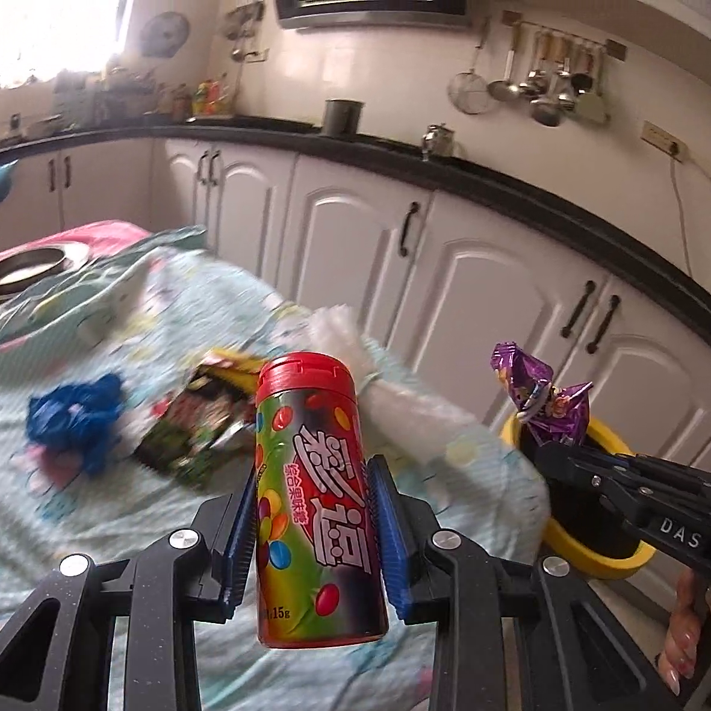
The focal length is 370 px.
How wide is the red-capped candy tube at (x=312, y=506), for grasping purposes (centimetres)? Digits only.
3.0
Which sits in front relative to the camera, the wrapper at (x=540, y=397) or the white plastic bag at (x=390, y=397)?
wrapper
